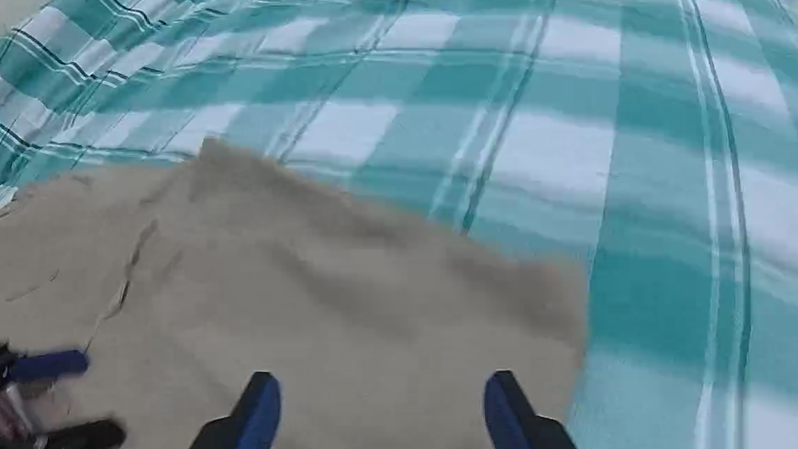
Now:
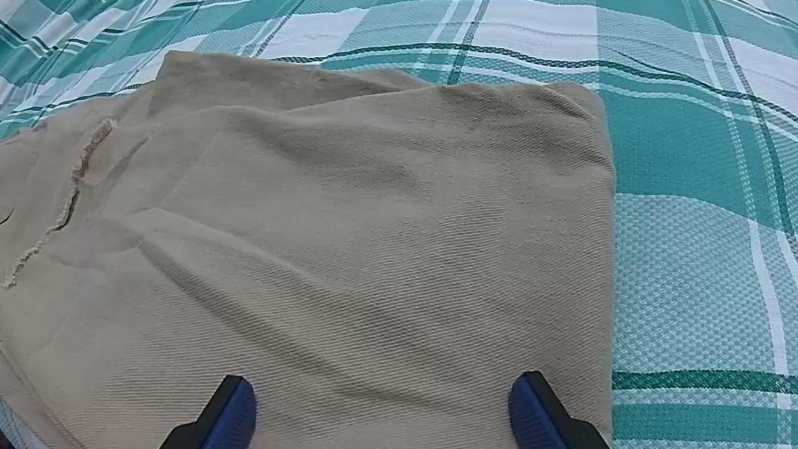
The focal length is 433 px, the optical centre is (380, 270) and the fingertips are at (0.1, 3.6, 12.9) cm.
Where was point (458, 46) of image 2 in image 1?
[477, 180]
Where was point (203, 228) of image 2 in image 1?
[244, 353]
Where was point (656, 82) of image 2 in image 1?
[654, 235]
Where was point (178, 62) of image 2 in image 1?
[217, 158]
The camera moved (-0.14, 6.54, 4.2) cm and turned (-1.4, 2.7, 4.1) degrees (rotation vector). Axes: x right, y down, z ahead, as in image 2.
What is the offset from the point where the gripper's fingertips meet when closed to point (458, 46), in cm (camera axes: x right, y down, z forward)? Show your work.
In image 1: (477, 180)
Lens distortion: too large to triangulate
Depth by eye ≈ 24.0 cm
Right of the camera ≈ 4.9 cm
Down from the camera ≈ -13.9 cm
Offset = (right, down, depth) - fingertips = (4.9, -13.9, 24.0) - (0.1, 3.6, 12.9) = (4.8, -17.5, 11.1) cm
Between the fingers? no
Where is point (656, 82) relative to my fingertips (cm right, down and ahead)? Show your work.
In image 1: (654, 235)
Lens distortion: too large to triangulate
Depth by eye ≈ 18.9 cm
Right of the camera ≈ 15.5 cm
Down from the camera ≈ -10.5 cm
Offset = (right, down, depth) - fingertips = (15.5, -10.5, 18.9) - (0.1, 3.6, 12.9) = (15.4, -14.1, 6.0) cm
Between the fingers? no
